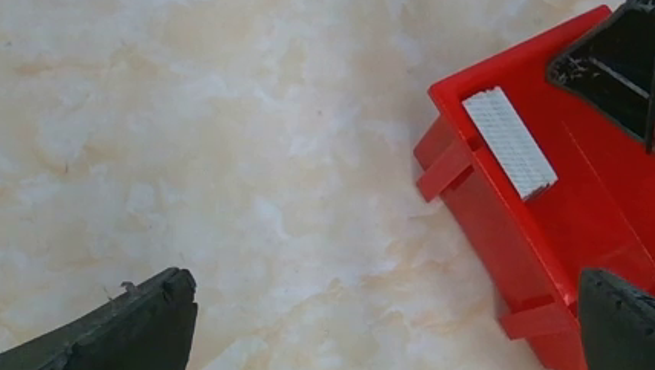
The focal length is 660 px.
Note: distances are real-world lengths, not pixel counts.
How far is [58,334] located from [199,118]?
0.884 feet

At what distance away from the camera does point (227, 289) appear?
1.132ft

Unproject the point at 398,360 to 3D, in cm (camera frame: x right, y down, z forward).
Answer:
(3.8, 9.3, 34.7)

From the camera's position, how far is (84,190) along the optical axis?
350 mm

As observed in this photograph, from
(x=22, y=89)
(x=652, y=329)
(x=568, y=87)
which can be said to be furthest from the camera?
(x=22, y=89)

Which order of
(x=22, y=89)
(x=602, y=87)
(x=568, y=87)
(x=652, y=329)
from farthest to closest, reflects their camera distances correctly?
(x=22, y=89) > (x=568, y=87) > (x=602, y=87) > (x=652, y=329)

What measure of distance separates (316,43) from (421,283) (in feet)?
0.507

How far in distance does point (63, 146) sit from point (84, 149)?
1.1 cm

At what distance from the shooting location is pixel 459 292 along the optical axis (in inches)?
14.31

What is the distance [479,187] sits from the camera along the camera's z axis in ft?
1.065

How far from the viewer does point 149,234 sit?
34.8 centimetres

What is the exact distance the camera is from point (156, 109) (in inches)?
14.54

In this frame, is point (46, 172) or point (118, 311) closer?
point (118, 311)

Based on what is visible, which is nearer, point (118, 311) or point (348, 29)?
point (118, 311)

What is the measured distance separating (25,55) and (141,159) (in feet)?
0.276

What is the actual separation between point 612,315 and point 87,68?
1.052 feet

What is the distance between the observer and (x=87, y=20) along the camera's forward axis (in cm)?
37.9

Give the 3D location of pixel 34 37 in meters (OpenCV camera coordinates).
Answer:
(-0.157, -0.079, 0.371)

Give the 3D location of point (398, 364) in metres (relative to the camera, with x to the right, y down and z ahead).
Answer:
(0.038, 0.095, 0.346)

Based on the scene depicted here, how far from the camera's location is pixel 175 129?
368 mm

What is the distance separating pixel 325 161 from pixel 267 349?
10.8cm

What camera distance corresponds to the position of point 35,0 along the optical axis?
37.8cm
